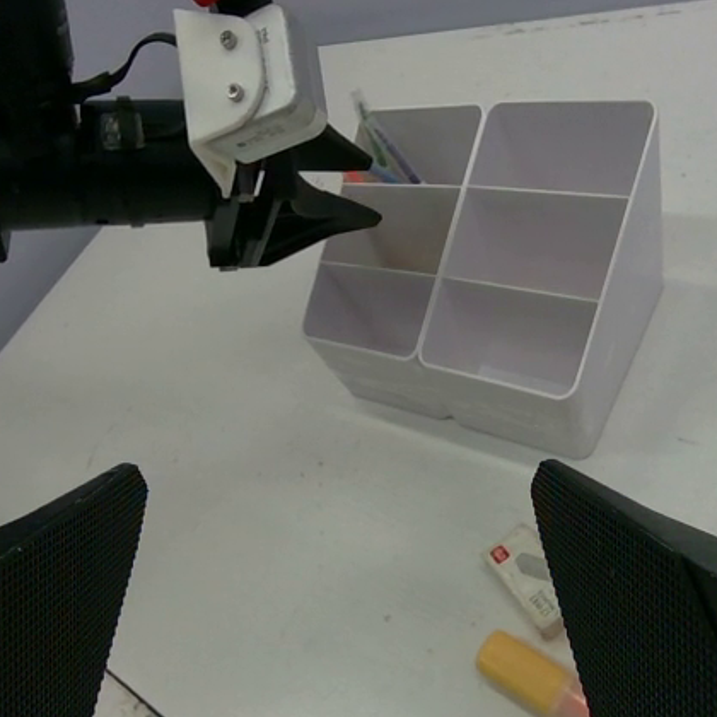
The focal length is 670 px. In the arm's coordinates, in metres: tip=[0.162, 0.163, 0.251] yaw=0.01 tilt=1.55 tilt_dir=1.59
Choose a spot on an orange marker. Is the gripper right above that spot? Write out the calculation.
Orange marker: pixel (535, 670)
Going straight down, the gripper lands at: (553, 697)
Gap right in the image ≈ -0.007 m
Gap up in the image ≈ 0.013 m
Image right, in the arm's axes = (cos(yaw), sin(yaw)) = (cos(0.01), sin(0.01)) = (1.000, 0.010)
Image up, in the arm's axes = (-sin(yaw), cos(yaw)) = (-0.010, 1.000)
Move = gap right × image right + gap up × image up = -0.007 × (1.000, 0.010) + 0.013 × (-0.010, 1.000) = (-0.007, 0.013) m
New position = tip + move = (0.162, 0.163) + (-0.007, 0.013) = (0.155, 0.176) m
Distance to move = √((-0.007)² + 0.013²) = 0.015 m
Lined up (within 0.02 m)? 0.015 < 0.02, so yes
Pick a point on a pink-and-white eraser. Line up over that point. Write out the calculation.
Pink-and-white eraser: pixel (530, 574)
Going straight down, the gripper lands at: (553, 697)
Gap right in the image ≈ -0.001 m
Gap up in the image ≈ 0.060 m
Image right, in the arm's axes = (cos(yaw), sin(yaw)) = (cos(0.01), sin(0.01)) = (1.000, 0.010)
Image up, in the arm's axes = (-sin(yaw), cos(yaw)) = (-0.010, 1.000)
Move = gap right × image right + gap up × image up = -0.001 × (1.000, 0.010) + 0.060 × (-0.010, 1.000) = (-0.002, 0.060) m
New position = tip + move = (0.162, 0.163) + (-0.002, 0.060) = (0.160, 0.223) m
Distance to move = √((-0.002)² + 0.060²) = 0.060 m
Lined up already (within 0.02 m)? 0.060 ≥ 0.02, so no
